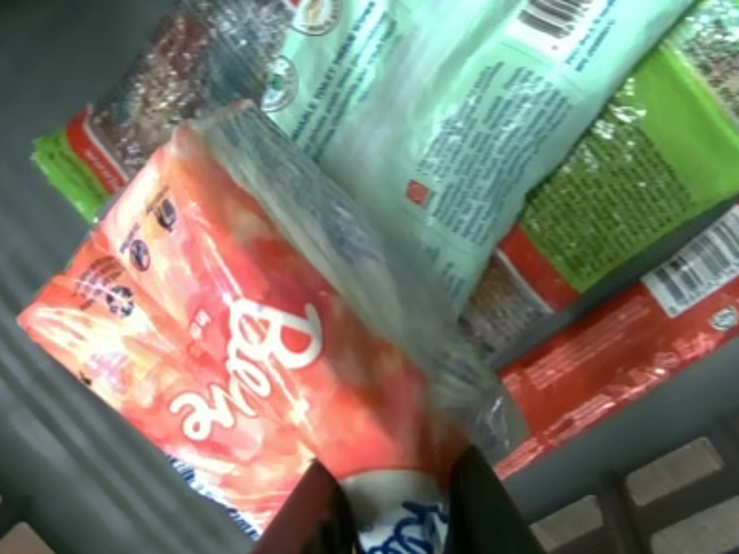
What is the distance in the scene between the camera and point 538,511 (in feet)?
0.65

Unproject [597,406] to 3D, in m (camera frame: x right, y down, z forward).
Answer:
(0.068, 0.039, 0.182)

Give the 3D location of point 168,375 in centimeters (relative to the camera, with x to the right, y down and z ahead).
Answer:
(-3.4, 1.7, 10.7)

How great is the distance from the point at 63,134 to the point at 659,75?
0.17 metres

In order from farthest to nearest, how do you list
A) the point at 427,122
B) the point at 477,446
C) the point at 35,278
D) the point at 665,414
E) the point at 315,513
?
the point at 35,278 > the point at 665,414 > the point at 427,122 > the point at 477,446 > the point at 315,513

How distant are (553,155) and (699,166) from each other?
39 millimetres

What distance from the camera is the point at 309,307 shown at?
9.0cm

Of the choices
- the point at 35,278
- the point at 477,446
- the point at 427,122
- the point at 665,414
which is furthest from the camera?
the point at 35,278

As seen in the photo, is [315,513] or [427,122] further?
[427,122]

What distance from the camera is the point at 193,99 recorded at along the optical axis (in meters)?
0.17

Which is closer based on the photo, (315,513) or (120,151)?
(315,513)

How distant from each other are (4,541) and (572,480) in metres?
0.20

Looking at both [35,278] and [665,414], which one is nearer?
[665,414]

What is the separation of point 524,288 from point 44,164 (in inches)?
5.84

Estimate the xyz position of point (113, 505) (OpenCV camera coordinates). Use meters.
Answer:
(-0.093, 0.084, 0.233)

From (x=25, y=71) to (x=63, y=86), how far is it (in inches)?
0.51

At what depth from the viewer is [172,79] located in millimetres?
171

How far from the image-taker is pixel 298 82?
142 millimetres

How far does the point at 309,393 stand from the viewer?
86 millimetres

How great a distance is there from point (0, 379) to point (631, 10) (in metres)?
0.23

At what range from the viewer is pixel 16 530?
0.23 meters

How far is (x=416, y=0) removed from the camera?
133 millimetres

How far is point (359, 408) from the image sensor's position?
8.4 cm
